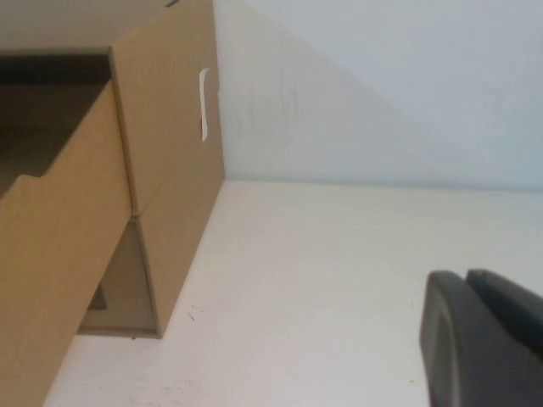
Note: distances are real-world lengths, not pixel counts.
distance pixel (150, 178) to pixel (464, 391) ... 41.2 centimetres
estimated depth of pixel (154, 353) ... 49.8 centimetres
pixel (422, 19) camera distance ... 65.0 centimetres
farther-by pixel (316, 226) vs pixel (464, 391) ... 61.8 centimetres
pixel (486, 17)-pixel (233, 377) closer to camera ... pixel (233, 377)
Distance (pixel (233, 377), pixel (486, 17)) ... 52.2 centimetres
pixel (150, 178) depth from viewpoint ... 45.7 centimetres
